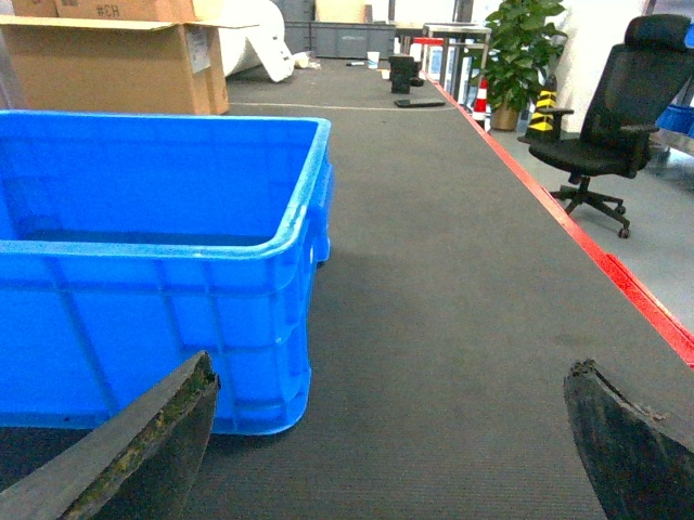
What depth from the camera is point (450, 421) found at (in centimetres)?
35.0

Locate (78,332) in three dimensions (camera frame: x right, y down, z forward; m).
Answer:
(-0.177, 0.041, 0.275)

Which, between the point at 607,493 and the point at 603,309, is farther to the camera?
the point at 603,309

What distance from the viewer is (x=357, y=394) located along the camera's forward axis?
37.1 cm

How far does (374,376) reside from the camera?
0.390m

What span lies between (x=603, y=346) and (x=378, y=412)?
24.8 centimetres

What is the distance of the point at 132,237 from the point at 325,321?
1.016 feet

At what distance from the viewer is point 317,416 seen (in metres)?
0.350

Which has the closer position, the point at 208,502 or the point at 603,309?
the point at 208,502

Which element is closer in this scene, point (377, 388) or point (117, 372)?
point (117, 372)

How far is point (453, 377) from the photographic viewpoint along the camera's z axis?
39.1 centimetres

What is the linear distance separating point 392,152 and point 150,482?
3.225 feet

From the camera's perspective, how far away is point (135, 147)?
1.723 ft

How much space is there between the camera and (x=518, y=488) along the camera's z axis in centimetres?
30.4

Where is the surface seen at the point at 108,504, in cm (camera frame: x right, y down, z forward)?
(-3.6, 3.5, 6.3)

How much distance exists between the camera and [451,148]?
3.400 ft

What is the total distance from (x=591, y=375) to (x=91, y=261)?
258 millimetres

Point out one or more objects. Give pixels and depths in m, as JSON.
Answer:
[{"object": "red edge strip", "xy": [607, 271], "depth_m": 0.557}]
